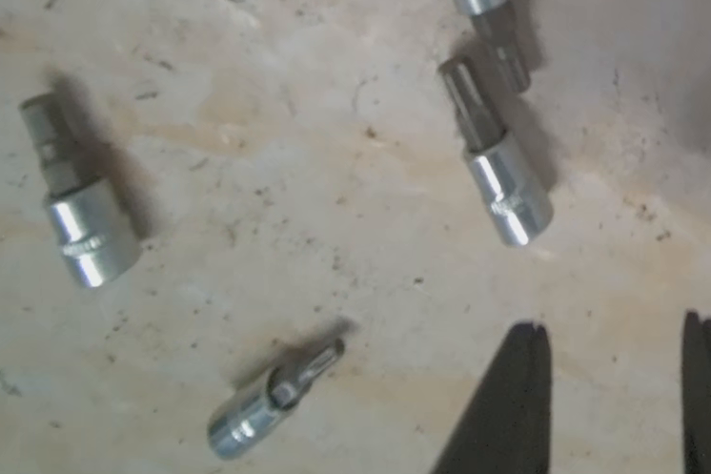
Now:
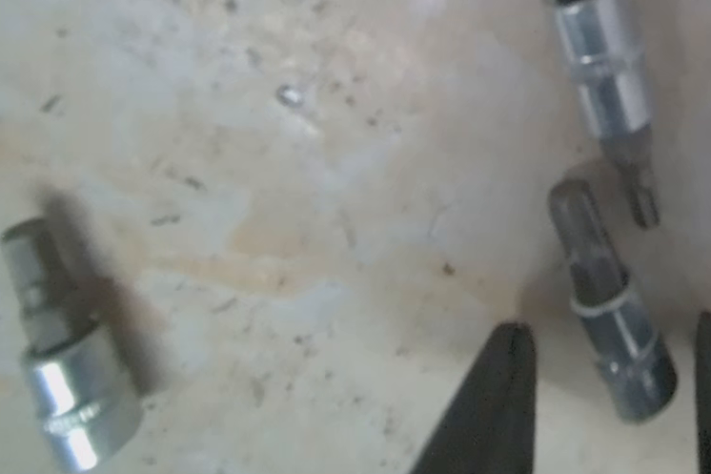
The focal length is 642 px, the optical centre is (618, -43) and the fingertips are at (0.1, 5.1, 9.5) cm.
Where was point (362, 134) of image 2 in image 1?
[293, 23]
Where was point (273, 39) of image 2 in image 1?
out of view
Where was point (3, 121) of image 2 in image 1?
[15, 18]
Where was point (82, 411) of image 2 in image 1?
[90, 241]
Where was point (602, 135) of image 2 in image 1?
[473, 17]
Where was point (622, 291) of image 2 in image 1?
[498, 142]
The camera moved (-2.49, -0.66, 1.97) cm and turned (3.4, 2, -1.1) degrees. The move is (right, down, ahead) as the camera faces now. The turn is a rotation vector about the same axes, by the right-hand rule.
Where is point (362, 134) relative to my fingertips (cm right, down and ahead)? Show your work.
Same point in image 1: (293, 23)
Lens distortion: small
Corrected for the turn = (293, 23) rotated by (-3.4, -2, 1.1) degrees = (260, 57)
Disparity in x = 260 - 362 = -102 px
Pixels from centre = 260 - 618 = -358 px
Depth = (focal length * move right - pixels from centre * move ahead) / disparity = (642 * (-2.49) - (-358) * 1.97) / (-102) = (-1598.58 - (-705.26)) / (-102) = -893.32 / (-102) = 8.8 cm
Right of the camera = (x - centre x) * depth / focal length = (362 - 618) * 8.8 / 642 = -3.5 cm
Down from the camera = (y - centre y) * depth / focal length = (134 - (-43)) * 8.8 / 642 = 2.4 cm
From the fingertips = (right, down, depth) - fingertips = (-3.5, 2.4, 8.8) - (0.1, 5.1, 9.5) = (-3.6, -2.7, -0.7) cm
Between the fingers? no
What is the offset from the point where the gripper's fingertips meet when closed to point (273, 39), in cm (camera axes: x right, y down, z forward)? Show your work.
Same point in image 1: out of view, so can't triangulate
Estimated depth ≈ 8.3 cm
Right of the camera = (x - centre x) * depth / focal length = (273 - 618) * 8.3 / 642 = -4.5 cm
Down from the camera = (y - centre y) * depth / focal length = (39 - (-43)) * 8.3 / 642 = 1.1 cm
From the fingertips = (right, down, depth) - fingertips = (-4.5, 1.1, 8.3) - (0.1, 5.1, 9.5) = (-4.6, -4.0, -1.2) cm
Between the fingers? no
